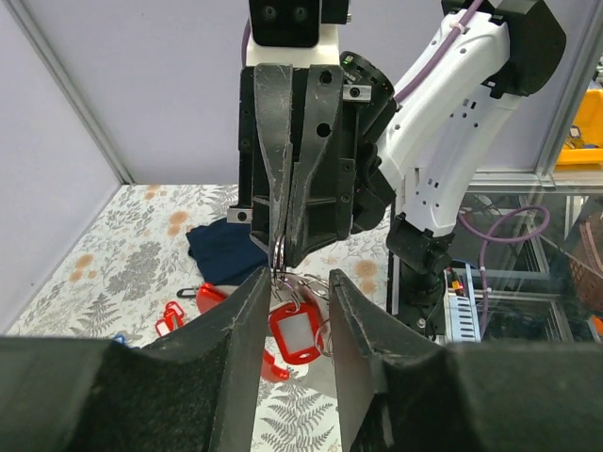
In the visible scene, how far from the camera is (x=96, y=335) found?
65.4 cm

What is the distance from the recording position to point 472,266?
0.635 metres

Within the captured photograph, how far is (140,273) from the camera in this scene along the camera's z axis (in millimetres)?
745

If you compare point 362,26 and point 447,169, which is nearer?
point 447,169

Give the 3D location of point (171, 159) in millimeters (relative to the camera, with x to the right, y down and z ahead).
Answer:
(-344, -185, 946)

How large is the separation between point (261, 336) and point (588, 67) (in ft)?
2.453

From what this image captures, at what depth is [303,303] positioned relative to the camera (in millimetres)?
155

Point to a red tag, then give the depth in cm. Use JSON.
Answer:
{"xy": [295, 332], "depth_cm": 16.2}

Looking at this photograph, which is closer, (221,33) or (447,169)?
(447,169)

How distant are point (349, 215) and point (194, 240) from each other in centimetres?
56.7

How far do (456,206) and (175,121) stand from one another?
668 mm

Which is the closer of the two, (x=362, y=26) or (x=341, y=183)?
(x=341, y=183)

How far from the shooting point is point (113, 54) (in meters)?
0.765

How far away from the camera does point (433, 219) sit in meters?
0.488

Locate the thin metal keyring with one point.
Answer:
[278,254]

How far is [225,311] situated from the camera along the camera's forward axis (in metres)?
0.098

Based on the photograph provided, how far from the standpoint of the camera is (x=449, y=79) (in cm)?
34.1

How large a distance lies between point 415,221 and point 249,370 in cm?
45.2

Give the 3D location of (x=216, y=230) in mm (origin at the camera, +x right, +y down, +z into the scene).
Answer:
(-177, -1, 742)
